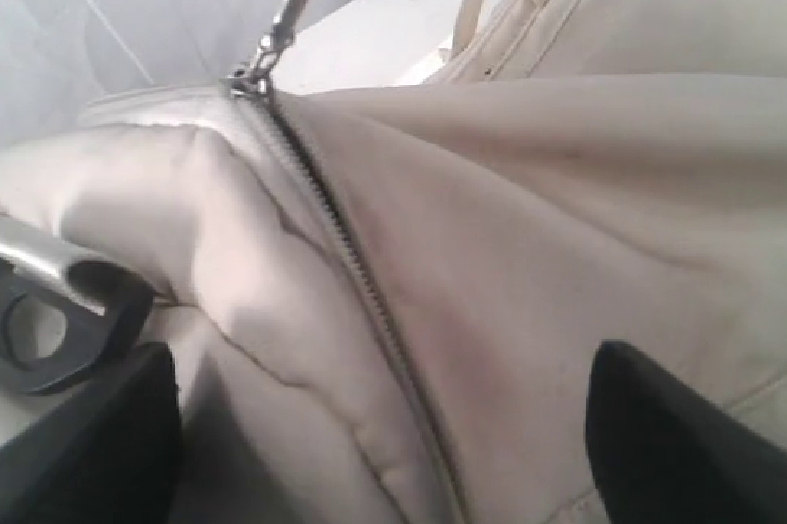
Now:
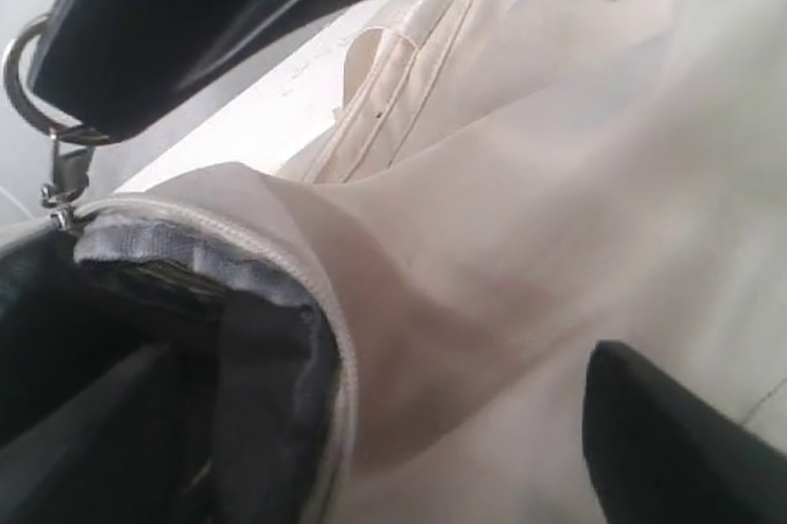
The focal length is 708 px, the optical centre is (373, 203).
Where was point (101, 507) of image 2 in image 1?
on the gripper
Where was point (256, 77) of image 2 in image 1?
out of view
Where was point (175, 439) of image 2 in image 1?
on the gripper
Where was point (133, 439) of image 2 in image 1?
on the gripper
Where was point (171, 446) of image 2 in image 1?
on the gripper
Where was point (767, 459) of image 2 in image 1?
on the gripper
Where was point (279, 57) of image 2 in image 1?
out of view
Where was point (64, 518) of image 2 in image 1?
on the gripper
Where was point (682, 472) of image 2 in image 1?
on the gripper
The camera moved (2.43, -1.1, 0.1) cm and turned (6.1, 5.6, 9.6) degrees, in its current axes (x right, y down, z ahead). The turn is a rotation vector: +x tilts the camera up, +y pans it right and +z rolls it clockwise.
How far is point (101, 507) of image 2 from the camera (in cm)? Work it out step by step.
In image 1: it moves with the camera, so can't triangulate
Depth ≈ 8.9 cm
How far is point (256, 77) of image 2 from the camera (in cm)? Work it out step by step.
In image 1: out of view, so can't triangulate
Depth ≈ 64.7 cm
